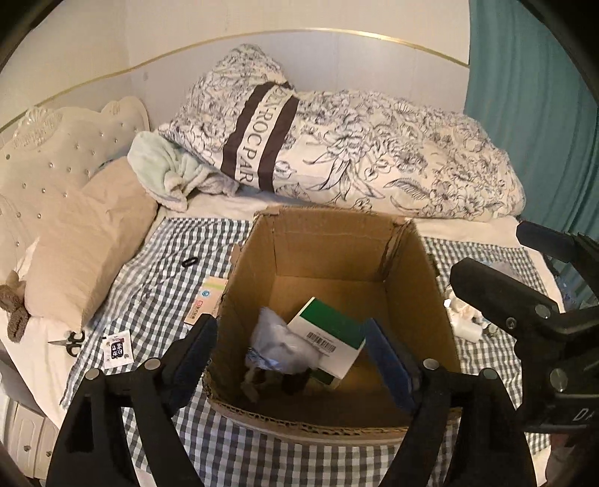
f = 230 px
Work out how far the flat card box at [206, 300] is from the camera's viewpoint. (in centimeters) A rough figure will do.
Looks like 37 cm.
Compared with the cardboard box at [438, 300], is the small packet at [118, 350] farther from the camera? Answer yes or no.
yes
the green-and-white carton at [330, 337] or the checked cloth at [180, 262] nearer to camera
The green-and-white carton, it seems.
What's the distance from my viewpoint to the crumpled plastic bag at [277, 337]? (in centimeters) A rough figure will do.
Close to 21 cm.
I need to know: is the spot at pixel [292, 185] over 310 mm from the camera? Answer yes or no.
yes
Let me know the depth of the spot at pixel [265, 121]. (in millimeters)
It's roughly 468 mm from the lens.
